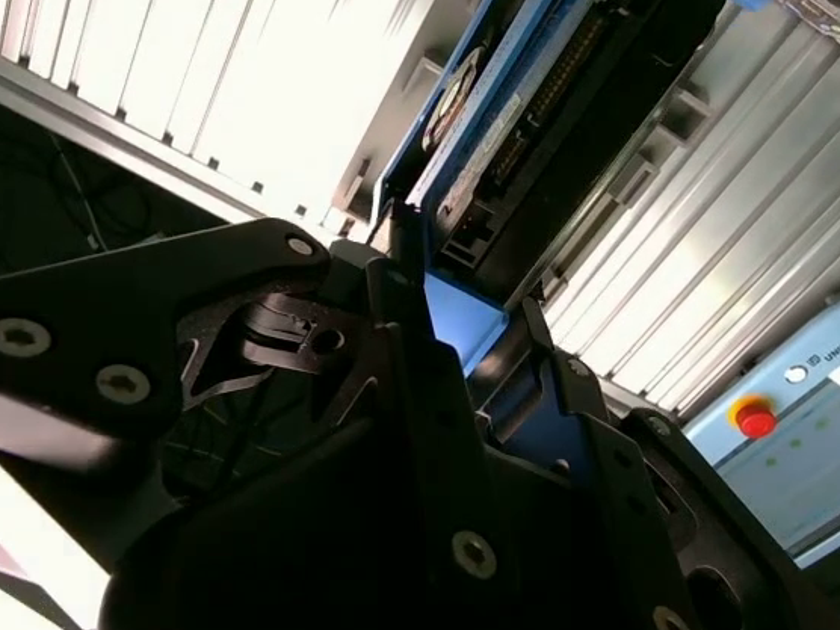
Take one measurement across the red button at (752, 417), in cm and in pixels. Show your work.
Physical span ≈ 3.1 cm
Edges: (743, 408), (770, 434)
Span in the image = √((770 - 743)² + (434 - 408)²) = 37 px
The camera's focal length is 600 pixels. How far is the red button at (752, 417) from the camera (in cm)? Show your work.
Distance = focal length × physical span / span in the image = 600 × 3.1 / 37 = 50.3 cm
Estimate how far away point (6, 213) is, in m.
1.391
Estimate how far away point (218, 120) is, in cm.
46.3
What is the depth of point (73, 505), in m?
0.065
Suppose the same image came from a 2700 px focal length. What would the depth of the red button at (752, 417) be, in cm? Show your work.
Distance = focal length × physical span / span in the image = 2700 × 3.1 / 37 = 226.2 cm
